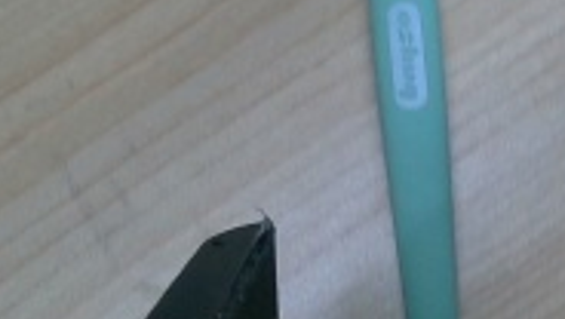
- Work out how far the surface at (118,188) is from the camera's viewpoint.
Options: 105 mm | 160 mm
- 160 mm
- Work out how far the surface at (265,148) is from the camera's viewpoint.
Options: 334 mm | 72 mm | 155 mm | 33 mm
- 155 mm
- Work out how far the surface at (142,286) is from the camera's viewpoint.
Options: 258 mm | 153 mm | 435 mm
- 153 mm
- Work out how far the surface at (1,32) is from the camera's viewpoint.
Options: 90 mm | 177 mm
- 177 mm
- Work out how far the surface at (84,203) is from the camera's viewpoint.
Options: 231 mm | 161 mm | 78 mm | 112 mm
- 161 mm
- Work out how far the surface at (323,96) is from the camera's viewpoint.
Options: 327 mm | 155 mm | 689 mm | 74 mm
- 155 mm
